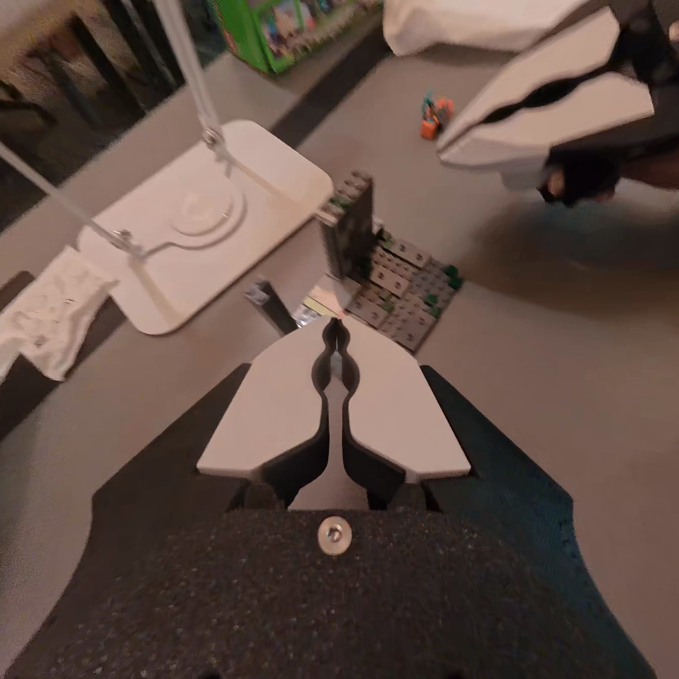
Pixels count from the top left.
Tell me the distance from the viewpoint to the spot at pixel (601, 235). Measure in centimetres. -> About 23 cm.
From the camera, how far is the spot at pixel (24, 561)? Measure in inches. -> Somewhere near 8 in.
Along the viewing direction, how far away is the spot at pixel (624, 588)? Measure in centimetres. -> The depth is 16 cm.
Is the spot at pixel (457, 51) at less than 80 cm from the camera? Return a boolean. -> true
